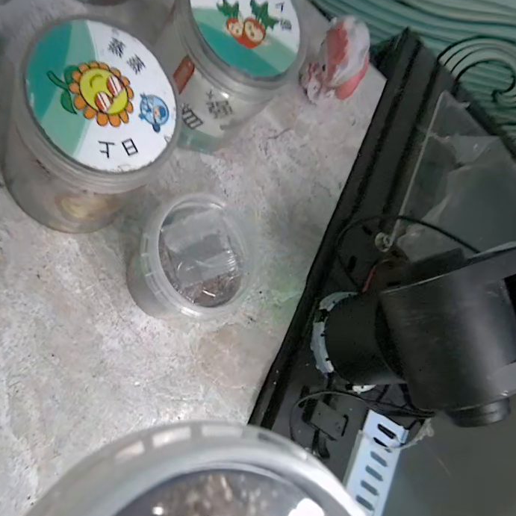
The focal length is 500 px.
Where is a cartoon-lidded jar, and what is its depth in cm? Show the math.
Position in the image: (92, 106)
Edges: (12, 113), (173, 141)
Span in the image = sqrt((173 - 12)^2 + (141 - 113)^2) = 163 px
True span: about 7.7 cm
Distance = focal length * true span / span in the image = 500 * 7.7 / 163 = 23.6 cm
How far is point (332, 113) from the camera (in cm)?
43.2
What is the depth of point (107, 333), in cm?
31.4
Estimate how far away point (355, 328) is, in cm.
33.7
